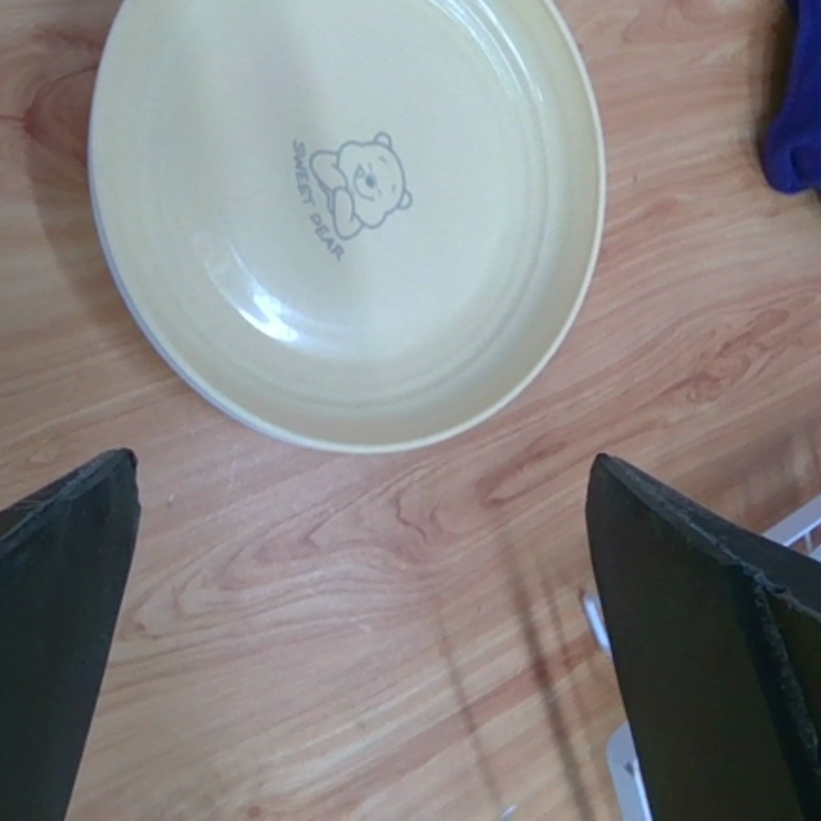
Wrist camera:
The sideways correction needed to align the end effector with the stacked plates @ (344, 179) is 0.009m to the left.
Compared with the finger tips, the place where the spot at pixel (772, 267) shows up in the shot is higher.
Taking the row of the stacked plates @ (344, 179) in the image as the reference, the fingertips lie below it.
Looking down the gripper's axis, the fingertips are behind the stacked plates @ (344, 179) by 0.170m.
